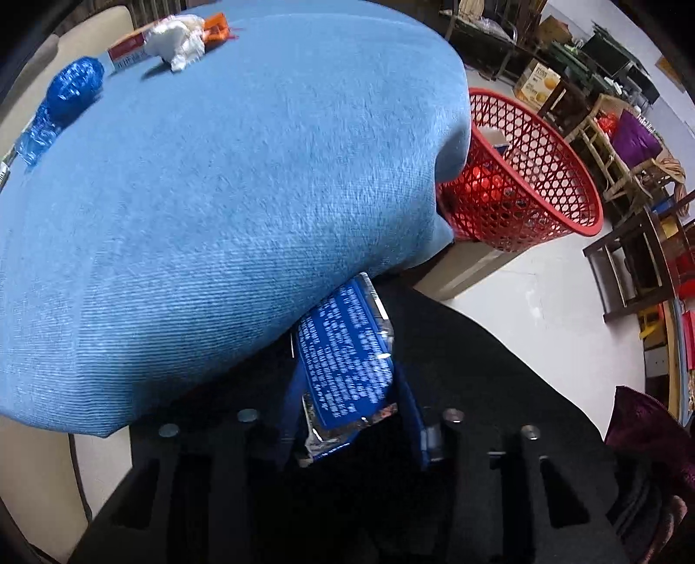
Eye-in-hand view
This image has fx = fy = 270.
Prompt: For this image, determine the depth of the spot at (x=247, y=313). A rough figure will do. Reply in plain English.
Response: Looks like 4 inches.

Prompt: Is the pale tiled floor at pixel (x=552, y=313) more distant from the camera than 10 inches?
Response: yes

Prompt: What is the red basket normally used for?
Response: It is normally used for holding or carrying things such as laundry or household items.

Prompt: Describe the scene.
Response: A shiny blue and silver packet with white printing is near the gripper, just below the edge of a surface covered in blue fabric. Crumpled blue plastic, a white crumpled item and an orange wrapper lie on the far side of the fabric. To the right are a red plastic basket, a pale floor and a cluttered room with wooden furniture.

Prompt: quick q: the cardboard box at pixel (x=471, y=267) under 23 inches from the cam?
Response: yes

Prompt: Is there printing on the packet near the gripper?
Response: Yes, white printing.

